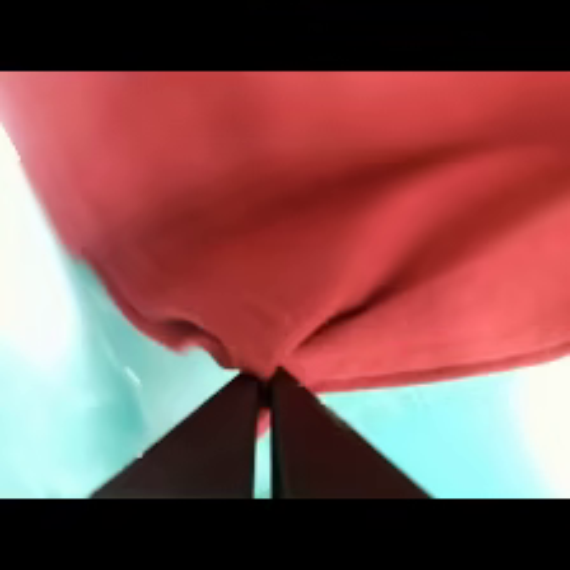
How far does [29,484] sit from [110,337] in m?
0.081

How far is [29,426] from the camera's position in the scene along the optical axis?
0.912 feet

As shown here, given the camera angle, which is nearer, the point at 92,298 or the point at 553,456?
the point at 92,298

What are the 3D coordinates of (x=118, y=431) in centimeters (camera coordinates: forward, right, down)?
(29.1, -7.0, 6.5)

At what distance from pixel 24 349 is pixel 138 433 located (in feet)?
0.221

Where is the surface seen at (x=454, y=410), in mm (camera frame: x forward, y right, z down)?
(350, 108, 67)

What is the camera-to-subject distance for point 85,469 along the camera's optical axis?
0.291 meters

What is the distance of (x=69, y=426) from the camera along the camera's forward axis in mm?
283

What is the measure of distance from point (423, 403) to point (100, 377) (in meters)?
0.177

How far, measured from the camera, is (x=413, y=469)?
353 mm

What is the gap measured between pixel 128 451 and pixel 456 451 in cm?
19.0

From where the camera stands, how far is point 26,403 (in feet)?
0.901

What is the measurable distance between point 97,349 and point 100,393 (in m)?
0.022

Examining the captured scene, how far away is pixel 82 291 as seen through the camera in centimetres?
26.6

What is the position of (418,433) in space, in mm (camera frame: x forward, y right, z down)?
(347, 87, 79)

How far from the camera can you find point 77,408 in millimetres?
282

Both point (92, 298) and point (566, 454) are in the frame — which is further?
point (566, 454)

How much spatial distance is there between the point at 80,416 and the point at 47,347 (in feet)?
0.123

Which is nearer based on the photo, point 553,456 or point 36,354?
point 36,354

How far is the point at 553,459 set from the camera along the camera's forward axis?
15.00 inches

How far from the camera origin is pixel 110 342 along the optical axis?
27.7cm
